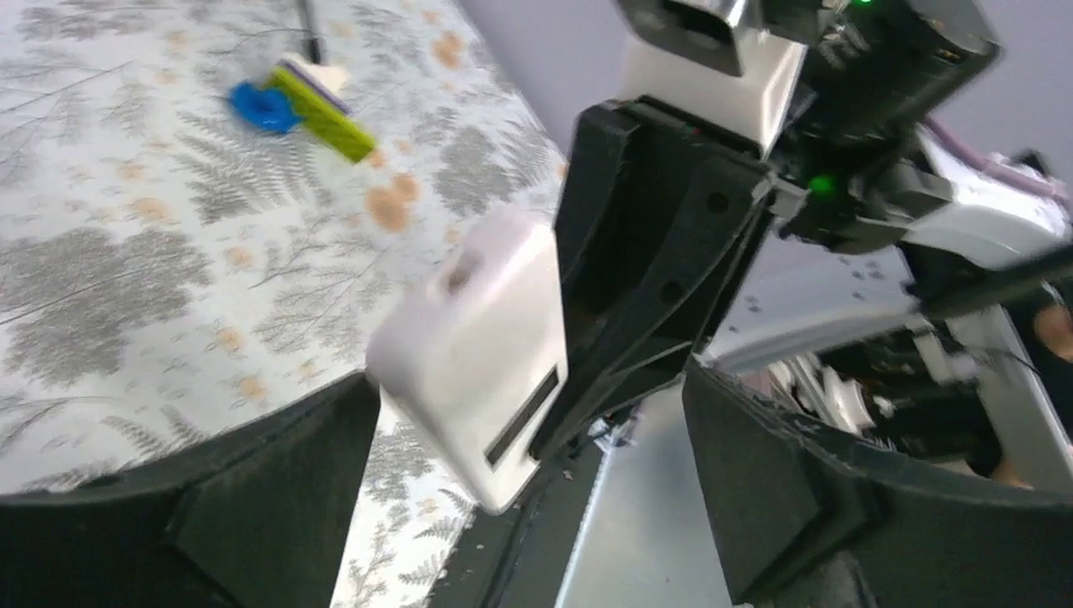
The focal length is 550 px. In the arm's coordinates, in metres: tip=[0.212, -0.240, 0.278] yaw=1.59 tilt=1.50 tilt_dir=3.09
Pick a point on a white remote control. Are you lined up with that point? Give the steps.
White remote control: at (467, 347)
Where the gripper would land if lowered straight down: (517, 384)
Error right in the image: about -0.028 m
Error up in the image: about -0.005 m (measured in the arm's xy plane; from this camera angle, the point appears above the landing spot)
Image right, in the arm's axes = (cos(yaw), sin(yaw)) = (cos(1.59), sin(1.59)) = (-0.019, 1.000)
Image up, in the arm's axes = (-sin(yaw), cos(yaw)) = (-1.000, -0.019)
Move = error right * image right + error up * image up = -0.028 * (-0.019, 1.000) + (-0.005) * (-1.000, -0.019) = (0.006, -0.028) m
Goal = tip + move = (0.212, -0.240) + (0.006, -0.028) = (0.218, -0.268) m
Distance to move = sqrt(0.006^2 + (-0.028)^2) = 0.029 m
Lined up (within 0.02 m)? 0.029 >= 0.02, so no
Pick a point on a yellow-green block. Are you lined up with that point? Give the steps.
Yellow-green block: at (325, 120)
Where the gripper would land if lowered straight down: (517, 384)
Error right in the image: about -0.011 m
Error up in the image: about 0.319 m
Image right, in the arm's axes = (cos(yaw), sin(yaw)) = (cos(1.59), sin(1.59)) = (-0.019, 1.000)
Image up, in the arm's axes = (-sin(yaw), cos(yaw)) = (-1.000, -0.019)
Move = error right * image right + error up * image up = -0.011 * (-0.019, 1.000) + 0.319 * (-1.000, -0.019) = (-0.319, -0.017) m
Goal = tip + move = (0.212, -0.240) + (-0.319, -0.017) = (-0.107, -0.257) m
Distance to move = sqrt((-0.319)^2 + (-0.017)^2) = 0.319 m
Lined up (within 0.02 m)? 0.319 >= 0.02, so no
